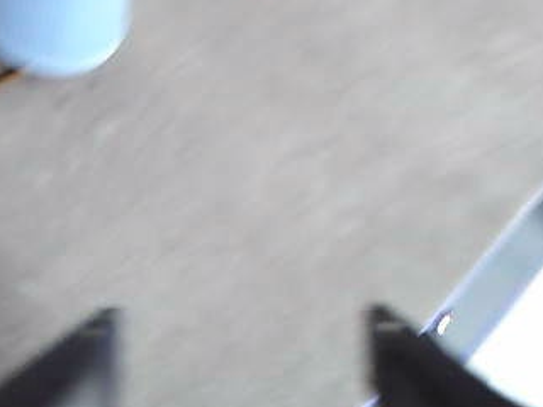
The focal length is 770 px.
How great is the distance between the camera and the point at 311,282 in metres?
0.474

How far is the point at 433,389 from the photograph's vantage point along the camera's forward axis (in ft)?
0.327

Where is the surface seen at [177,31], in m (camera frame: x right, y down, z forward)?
(-0.064, -0.118, 0.521)

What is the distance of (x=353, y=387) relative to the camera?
0.454 meters

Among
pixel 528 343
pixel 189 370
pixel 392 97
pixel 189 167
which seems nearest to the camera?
pixel 189 370

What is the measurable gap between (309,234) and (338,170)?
57mm

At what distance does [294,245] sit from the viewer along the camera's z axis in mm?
481

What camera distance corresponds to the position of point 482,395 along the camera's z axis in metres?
0.099

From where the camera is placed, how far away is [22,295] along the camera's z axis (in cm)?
40.6

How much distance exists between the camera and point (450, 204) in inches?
21.39

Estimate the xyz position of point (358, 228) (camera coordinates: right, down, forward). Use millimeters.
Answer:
(57, 16, 506)

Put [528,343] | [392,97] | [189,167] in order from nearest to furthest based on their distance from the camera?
[189,167]
[528,343]
[392,97]

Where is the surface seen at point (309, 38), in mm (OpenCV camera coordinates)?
(28, -122, 564)

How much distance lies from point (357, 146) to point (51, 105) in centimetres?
20.8

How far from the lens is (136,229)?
446 mm

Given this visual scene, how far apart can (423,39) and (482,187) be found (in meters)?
0.130

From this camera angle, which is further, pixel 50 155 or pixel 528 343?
pixel 528 343

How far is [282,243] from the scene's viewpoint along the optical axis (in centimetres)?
47.9

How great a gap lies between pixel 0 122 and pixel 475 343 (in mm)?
328

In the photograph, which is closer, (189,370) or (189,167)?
(189,370)

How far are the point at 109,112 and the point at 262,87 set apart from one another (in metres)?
0.111

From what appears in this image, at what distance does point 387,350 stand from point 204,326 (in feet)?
1.083

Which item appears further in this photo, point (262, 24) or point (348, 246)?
point (262, 24)
